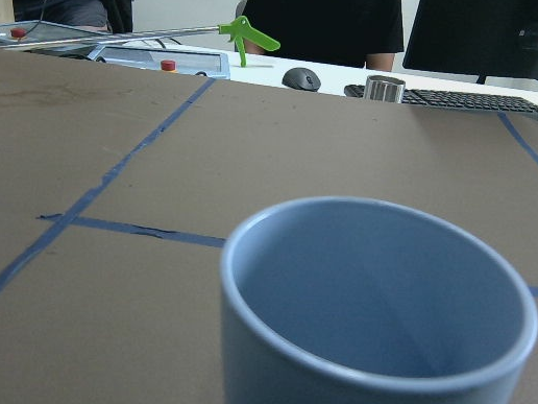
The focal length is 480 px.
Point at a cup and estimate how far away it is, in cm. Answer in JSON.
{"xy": [369, 310], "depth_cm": 16.4}
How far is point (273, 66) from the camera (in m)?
1.261
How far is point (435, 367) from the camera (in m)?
0.153
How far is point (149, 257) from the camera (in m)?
0.290
